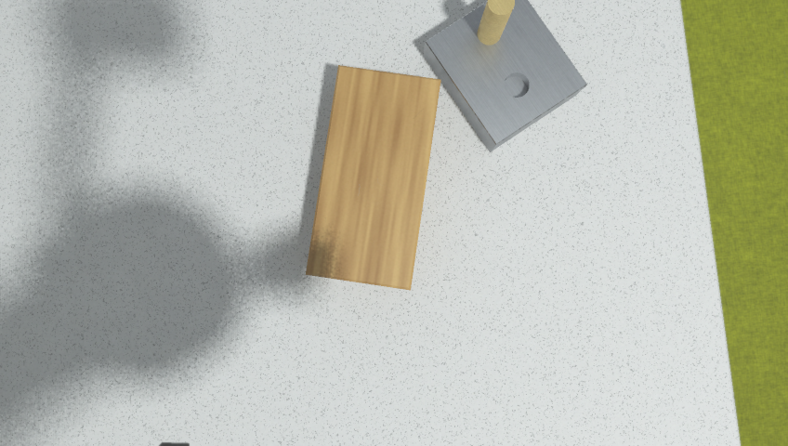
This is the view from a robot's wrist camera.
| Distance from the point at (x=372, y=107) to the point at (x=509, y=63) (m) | 0.081 |
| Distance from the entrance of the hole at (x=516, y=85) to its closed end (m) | 0.006 |
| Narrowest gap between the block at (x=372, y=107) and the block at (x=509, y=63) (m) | 0.007 |
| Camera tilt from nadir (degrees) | 4 |
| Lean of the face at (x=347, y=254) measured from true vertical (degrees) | 90 |
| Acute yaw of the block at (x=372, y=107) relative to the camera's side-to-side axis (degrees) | 82 |
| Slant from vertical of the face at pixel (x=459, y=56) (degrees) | 90 |
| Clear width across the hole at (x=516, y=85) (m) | 0.014 |
